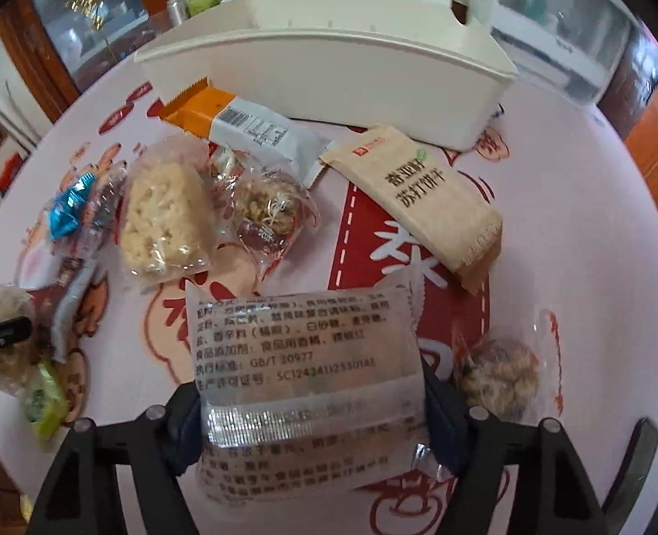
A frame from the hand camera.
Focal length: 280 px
[INFO] range offset pixel column 330, row 116 behind the white bin at column 339, row 59: 52mm.
[INFO] farther from camera (pixel column 512, row 349 vs pixel column 163, row 150): Pixel column 163, row 150.
[INFO] pixel column 467, row 223 depth estimate: 152mm.
[INFO] closer to viewer pixel column 140, row 135 vs pixel column 86, row 373: Pixel column 86, row 373.
[INFO] pixel column 512, row 349–the white bin at column 339, row 59 distance: 196mm.
[INFO] pixel column 181, row 215 depth (from camera): 137mm.
